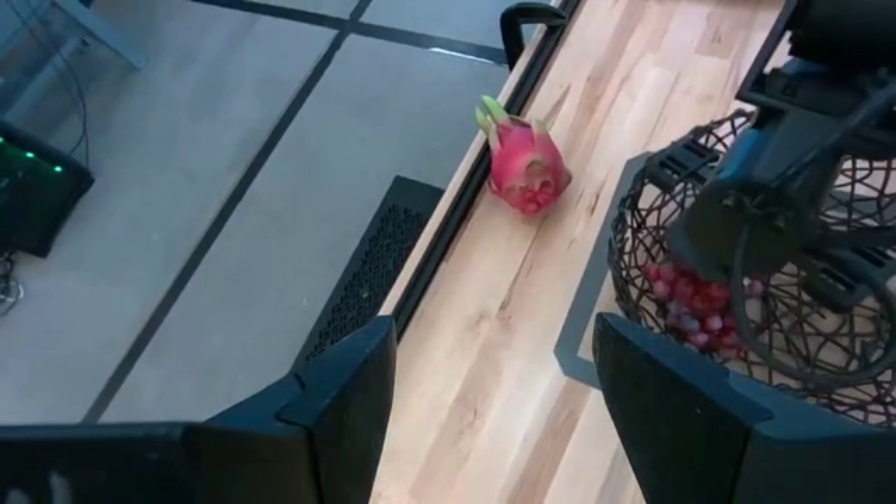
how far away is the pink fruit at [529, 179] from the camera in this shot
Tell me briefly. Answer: Approximately 20.4 inches.
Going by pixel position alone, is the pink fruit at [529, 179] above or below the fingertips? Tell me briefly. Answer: The pink fruit at [529, 179] appears above the fingertips in the photo.
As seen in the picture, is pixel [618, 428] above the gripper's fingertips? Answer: No.
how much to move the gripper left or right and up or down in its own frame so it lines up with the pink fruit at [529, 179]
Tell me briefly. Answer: Go 3.0 inches right and 1.5 inches down.
